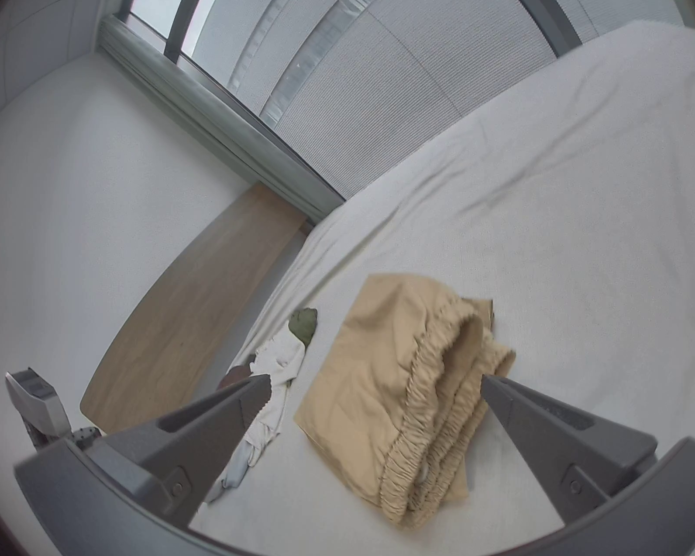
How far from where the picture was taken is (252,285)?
1105 millimetres

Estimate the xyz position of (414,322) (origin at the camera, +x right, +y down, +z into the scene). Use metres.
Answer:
(0.051, 0.035, 0.169)

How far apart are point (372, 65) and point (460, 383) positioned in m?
1.187

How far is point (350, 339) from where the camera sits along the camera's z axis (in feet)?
1.022

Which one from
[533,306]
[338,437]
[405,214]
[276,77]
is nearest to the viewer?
[533,306]

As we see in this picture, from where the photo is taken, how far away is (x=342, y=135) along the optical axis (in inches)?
41.60

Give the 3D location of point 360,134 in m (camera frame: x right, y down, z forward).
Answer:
(0.051, -0.725, 1.022)

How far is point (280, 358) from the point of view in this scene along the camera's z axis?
0.458m

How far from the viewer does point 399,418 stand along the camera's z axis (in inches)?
6.31

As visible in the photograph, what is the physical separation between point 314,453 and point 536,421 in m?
0.318

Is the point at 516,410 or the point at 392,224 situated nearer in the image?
the point at 516,410

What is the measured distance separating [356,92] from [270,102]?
517 mm

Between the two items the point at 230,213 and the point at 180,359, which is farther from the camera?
the point at 230,213

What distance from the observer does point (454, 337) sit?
0.121 m

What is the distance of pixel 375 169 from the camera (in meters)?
1.128

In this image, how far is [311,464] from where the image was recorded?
26.2 centimetres

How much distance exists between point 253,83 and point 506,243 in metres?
1.484

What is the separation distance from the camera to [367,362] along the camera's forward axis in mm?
253

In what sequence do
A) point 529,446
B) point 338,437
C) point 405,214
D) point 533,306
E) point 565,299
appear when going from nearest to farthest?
point 529,446
point 565,299
point 533,306
point 338,437
point 405,214

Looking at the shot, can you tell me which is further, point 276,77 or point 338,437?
point 276,77

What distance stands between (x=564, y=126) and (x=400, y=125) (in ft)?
2.769

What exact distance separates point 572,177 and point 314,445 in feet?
1.530

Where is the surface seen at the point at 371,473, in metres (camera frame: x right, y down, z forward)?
(0.015, 0.153, 0.145)
